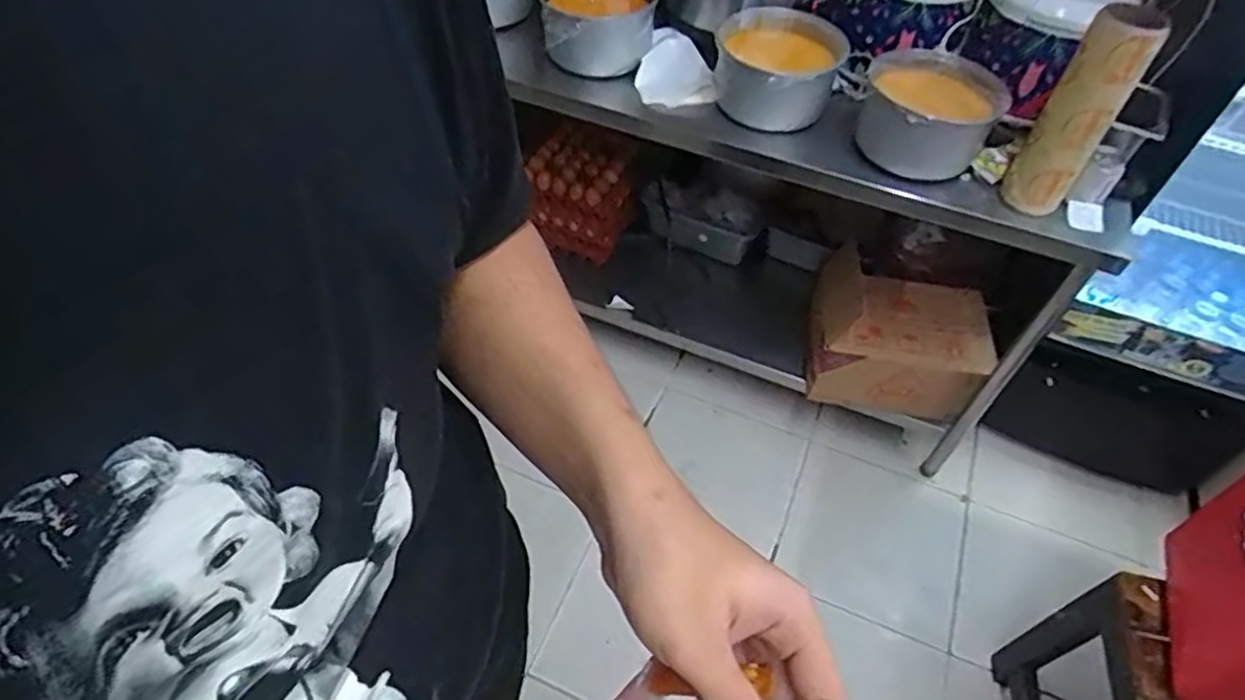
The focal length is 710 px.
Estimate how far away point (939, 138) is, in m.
1.147
